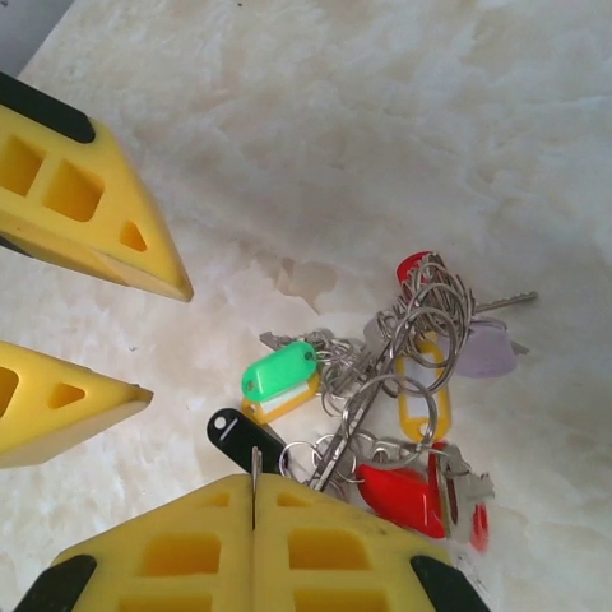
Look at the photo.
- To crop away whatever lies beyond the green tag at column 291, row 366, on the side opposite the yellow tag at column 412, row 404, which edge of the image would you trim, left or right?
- Left.
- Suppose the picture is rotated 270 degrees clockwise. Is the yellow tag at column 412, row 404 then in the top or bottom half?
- Top.
